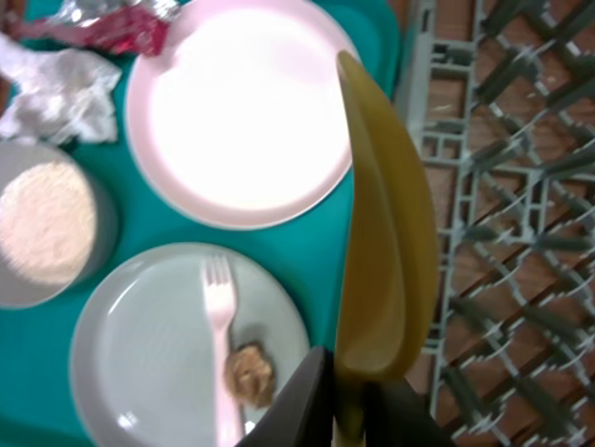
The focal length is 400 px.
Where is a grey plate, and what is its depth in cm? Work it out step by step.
Location: (143, 352)
Edge pixels: (72, 345), (308, 345)
Size in pixels = 308 - 72 = 236 px
Actual size ≈ 18.3 cm
Depth = focal length * actual size / size in pixels = 400 * 18.3 / 236 = 31.0 cm
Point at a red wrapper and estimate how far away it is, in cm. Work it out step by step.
Location: (129, 31)
Edge pixels: (19, 24), (168, 30)
Size in pixels = sqrt((168 - 19)^2 + (30 - 24)^2) = 149 px
Actual size ≈ 11.1 cm
Depth = focal length * actual size / size in pixels = 400 * 11.1 / 149 = 29.8 cm
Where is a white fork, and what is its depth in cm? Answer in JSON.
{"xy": [217, 275], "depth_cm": 31.5}
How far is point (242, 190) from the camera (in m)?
0.320
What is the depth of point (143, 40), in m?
0.296
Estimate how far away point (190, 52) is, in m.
0.320
